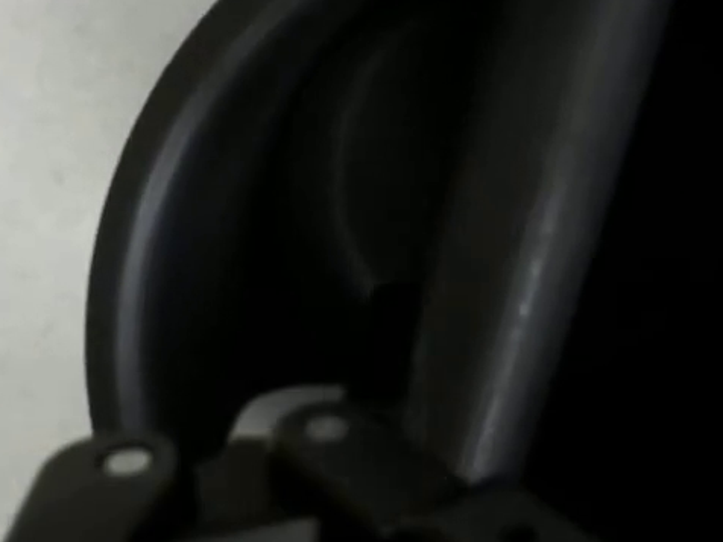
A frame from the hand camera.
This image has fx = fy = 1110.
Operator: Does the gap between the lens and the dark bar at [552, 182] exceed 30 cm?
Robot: Nope.
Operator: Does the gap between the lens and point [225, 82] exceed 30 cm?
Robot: Nope.
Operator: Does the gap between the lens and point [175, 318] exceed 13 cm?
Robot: Yep.
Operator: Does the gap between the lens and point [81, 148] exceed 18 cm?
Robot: Yep.
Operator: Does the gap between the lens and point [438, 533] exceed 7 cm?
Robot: Yep.
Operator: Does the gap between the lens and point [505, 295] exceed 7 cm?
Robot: Yep.
